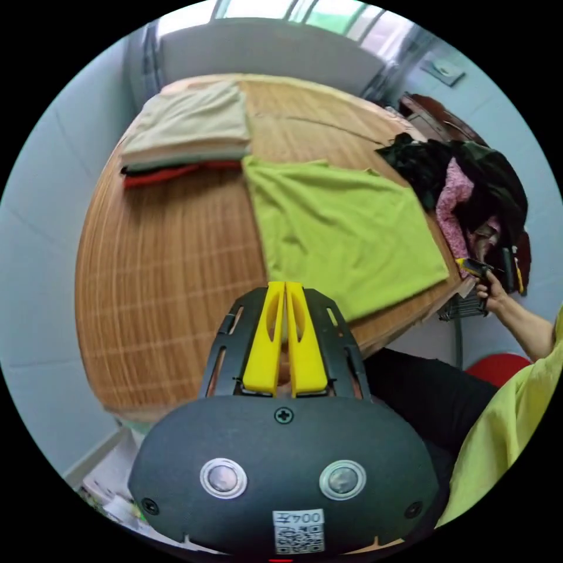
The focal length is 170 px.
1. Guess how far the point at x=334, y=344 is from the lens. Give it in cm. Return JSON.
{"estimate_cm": 7.8}
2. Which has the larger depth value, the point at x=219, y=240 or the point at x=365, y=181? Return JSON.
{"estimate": "point at x=365, y=181"}
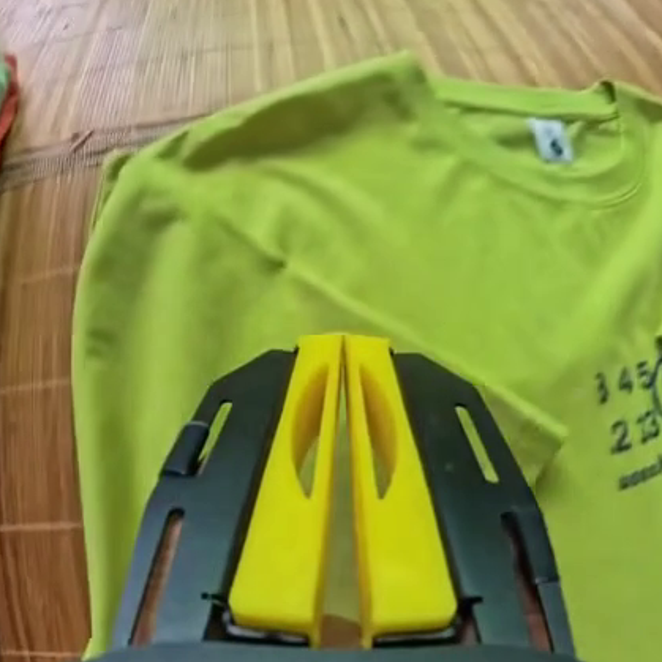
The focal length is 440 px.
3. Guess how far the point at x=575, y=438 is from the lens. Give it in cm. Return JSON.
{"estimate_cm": 20.3}
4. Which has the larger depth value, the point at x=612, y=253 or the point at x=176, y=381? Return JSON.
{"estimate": "point at x=612, y=253"}
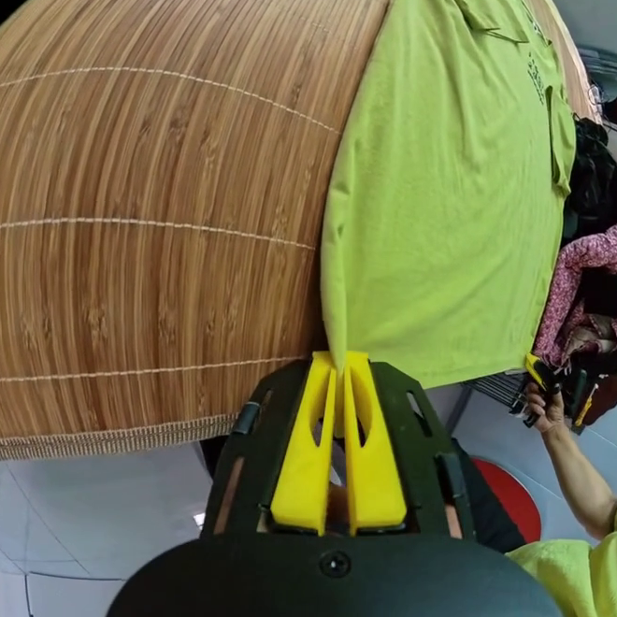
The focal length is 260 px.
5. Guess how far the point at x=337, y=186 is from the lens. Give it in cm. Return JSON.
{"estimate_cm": 14.9}
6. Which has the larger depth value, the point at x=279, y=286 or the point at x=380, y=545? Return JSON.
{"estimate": "point at x=279, y=286"}
